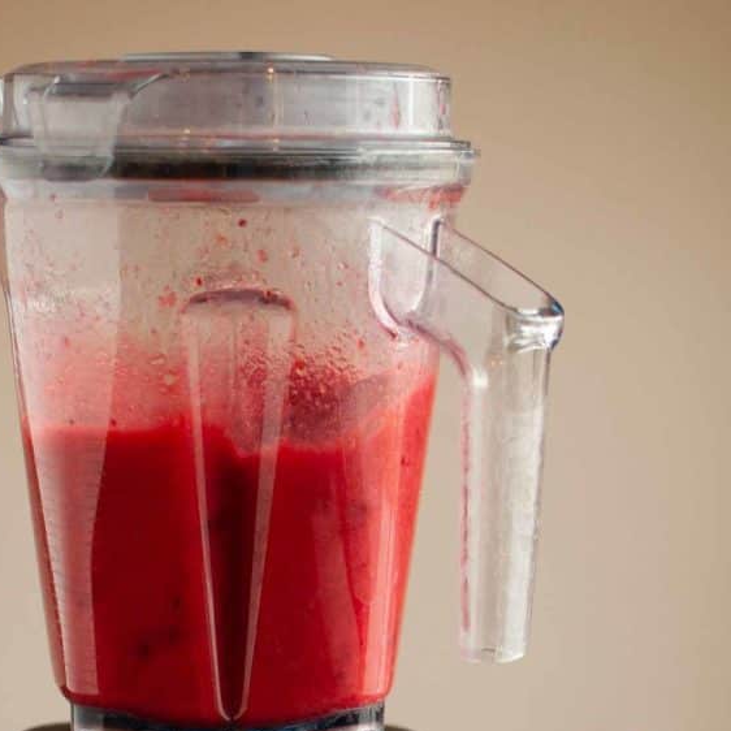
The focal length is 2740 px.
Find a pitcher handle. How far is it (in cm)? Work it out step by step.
Pixel: (493, 412)
Opposite edges: (446, 225), (518, 657)
Apparent span = √((518 - 446)² + (657 - 225)²) = 438 px
Actual span ≈ 14.2 cm
Distance = focal length · actual span / apparent span = 2740 · 14.2 / 438 = 88.8 cm
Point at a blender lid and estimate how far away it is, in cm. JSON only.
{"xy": [215, 112], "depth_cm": 87.4}
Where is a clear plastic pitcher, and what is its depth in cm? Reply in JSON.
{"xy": [251, 409], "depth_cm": 89.9}
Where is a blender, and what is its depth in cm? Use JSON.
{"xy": [234, 716], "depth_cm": 92.8}
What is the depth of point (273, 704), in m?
0.928
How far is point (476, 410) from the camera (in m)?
0.881
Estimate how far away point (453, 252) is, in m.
0.900
